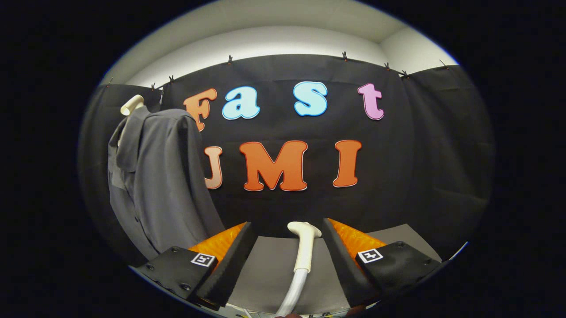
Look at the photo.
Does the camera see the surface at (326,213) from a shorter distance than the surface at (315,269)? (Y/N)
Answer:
N
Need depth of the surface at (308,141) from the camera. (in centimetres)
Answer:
About 78.9 centimetres
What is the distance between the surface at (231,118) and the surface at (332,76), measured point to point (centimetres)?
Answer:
About 70.3 centimetres
